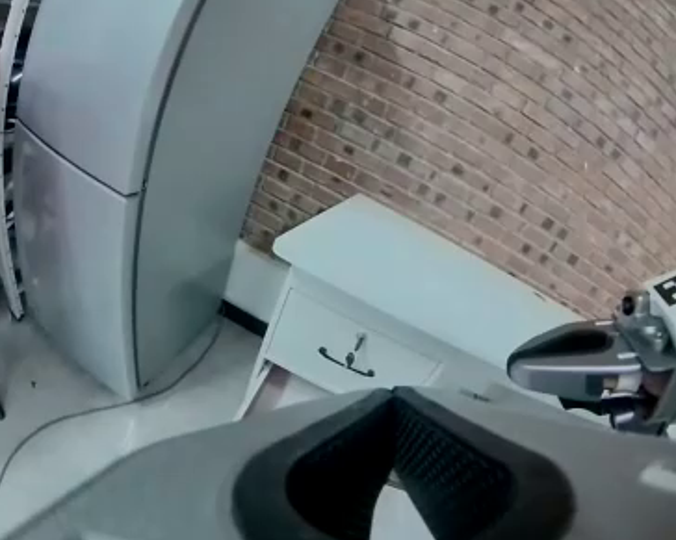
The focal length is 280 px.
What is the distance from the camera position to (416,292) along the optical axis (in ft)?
1.613

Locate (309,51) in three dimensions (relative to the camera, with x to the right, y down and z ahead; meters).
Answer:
(-0.116, -0.677, 0.744)

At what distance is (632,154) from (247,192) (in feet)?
4.647

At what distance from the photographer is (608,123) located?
621 mm

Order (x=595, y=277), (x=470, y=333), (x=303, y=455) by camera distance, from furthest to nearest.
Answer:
(x=595, y=277) > (x=470, y=333) > (x=303, y=455)

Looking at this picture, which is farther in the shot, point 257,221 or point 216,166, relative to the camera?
point 257,221

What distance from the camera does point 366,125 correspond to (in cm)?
86.5

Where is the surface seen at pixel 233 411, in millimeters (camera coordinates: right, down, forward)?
(-377, 490, 932)

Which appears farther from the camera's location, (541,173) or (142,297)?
(541,173)

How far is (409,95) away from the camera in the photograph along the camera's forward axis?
79.2 cm

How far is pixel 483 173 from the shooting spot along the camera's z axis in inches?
32.39

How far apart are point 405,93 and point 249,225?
763 millimetres

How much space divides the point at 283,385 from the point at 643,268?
1.438m

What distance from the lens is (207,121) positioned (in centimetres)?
56.0

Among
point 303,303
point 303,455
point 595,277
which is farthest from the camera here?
point 595,277

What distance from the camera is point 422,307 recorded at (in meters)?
0.448

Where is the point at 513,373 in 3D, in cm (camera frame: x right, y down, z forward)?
(14.0, 8.9, 19.5)

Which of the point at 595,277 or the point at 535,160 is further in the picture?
the point at 595,277

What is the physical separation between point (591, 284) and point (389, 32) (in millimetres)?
1222

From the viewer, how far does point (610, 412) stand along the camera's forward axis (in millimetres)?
163

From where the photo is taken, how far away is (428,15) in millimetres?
673

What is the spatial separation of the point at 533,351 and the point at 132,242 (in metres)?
0.694

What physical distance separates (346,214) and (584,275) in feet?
3.169
